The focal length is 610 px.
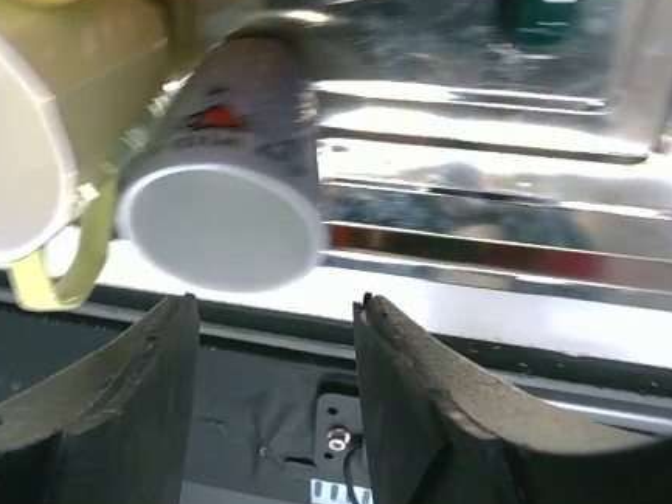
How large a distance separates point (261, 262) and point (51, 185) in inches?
2.77

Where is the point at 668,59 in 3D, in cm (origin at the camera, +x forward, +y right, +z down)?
(23.4, 12.3, -7.2)

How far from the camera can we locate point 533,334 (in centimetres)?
31.1

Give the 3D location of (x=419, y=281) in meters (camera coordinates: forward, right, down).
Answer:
(0.303, 0.040, 0.014)

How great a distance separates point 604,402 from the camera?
0.325m

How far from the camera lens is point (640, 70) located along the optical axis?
9.35 inches

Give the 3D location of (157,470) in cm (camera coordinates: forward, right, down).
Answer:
(9.4, -2.8, 3.5)

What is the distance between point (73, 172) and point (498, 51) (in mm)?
166

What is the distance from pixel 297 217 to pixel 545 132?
12.7cm

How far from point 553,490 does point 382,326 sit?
69 millimetres

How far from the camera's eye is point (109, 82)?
0.186 meters

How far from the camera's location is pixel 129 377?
0.089 m

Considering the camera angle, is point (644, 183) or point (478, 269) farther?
point (478, 269)

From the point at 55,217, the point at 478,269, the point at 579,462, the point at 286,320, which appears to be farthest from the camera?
the point at 286,320

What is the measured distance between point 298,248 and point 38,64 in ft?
0.304

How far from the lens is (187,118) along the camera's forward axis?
0.189m

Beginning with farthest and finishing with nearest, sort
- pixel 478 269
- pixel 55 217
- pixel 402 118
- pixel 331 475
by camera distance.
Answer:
pixel 331 475
pixel 478 269
pixel 402 118
pixel 55 217

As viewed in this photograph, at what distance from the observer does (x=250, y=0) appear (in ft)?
0.785

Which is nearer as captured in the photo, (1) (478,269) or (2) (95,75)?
(2) (95,75)

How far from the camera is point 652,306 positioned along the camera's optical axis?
11.14 inches

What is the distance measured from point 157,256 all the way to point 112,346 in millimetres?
107

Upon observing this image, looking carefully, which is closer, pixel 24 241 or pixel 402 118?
pixel 24 241

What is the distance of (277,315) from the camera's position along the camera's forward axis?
332mm
